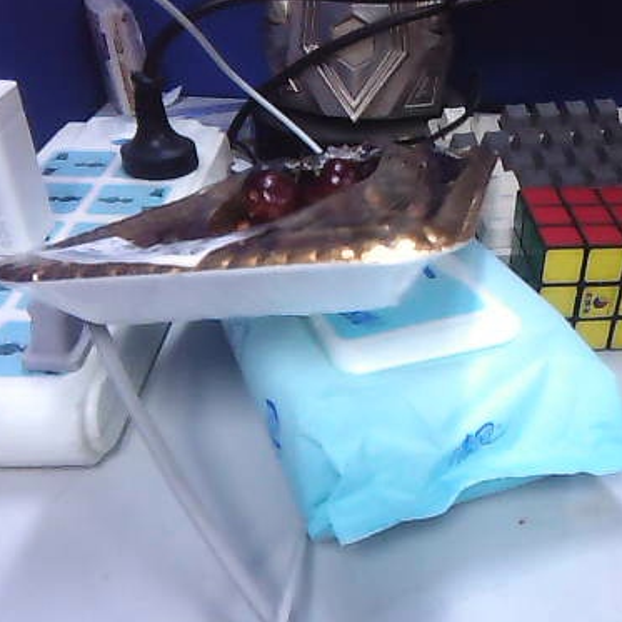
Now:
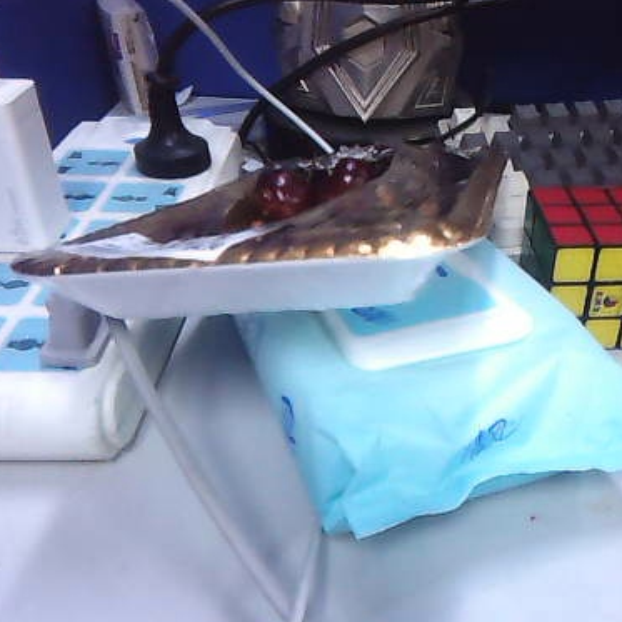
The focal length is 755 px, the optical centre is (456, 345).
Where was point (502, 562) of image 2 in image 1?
[490, 567]
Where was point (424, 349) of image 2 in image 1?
[411, 352]
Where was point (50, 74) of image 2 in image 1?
[35, 74]
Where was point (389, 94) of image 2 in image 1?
[378, 94]
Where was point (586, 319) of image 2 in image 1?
[576, 320]
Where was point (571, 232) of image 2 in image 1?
[560, 233]
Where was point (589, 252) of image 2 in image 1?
[578, 253]
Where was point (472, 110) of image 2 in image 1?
[462, 110]
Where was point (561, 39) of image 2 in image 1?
[552, 38]
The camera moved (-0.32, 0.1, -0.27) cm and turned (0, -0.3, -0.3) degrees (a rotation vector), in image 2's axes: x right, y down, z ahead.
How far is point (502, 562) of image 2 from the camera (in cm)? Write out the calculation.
Match in image 1: (490, 567)
Lens distortion: small
With the camera's turn undone = (490, 567) rotated by (0, 0.3, 0.3) degrees = (493, 567)
Disparity in x = 493 - 502 = -9 px, too small to triangulate
Depth by eye ≈ 25.4 cm
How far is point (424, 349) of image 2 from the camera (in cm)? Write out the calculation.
Match in image 1: (411, 352)
Lens distortion: small
With the camera's turn undone = (411, 352) rotated by (0, 0.3, 0.3) degrees = (415, 352)
Disparity in x = 415 - 424 = -9 px, too small to triangulate
Depth by eye ≈ 27.1 cm
